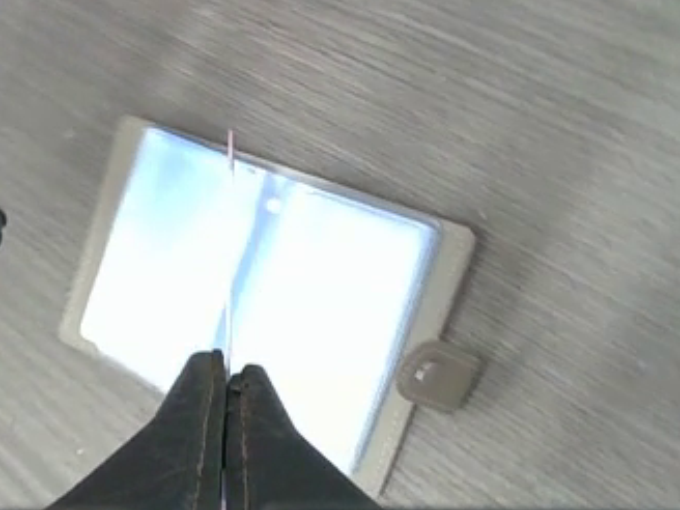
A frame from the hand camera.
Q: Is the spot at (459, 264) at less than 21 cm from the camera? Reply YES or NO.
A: NO
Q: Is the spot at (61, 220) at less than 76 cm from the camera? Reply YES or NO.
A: YES
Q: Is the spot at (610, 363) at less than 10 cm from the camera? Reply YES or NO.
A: NO
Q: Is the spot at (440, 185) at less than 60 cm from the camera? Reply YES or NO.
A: YES
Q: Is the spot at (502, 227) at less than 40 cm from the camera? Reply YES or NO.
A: YES
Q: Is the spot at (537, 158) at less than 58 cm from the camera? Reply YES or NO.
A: YES
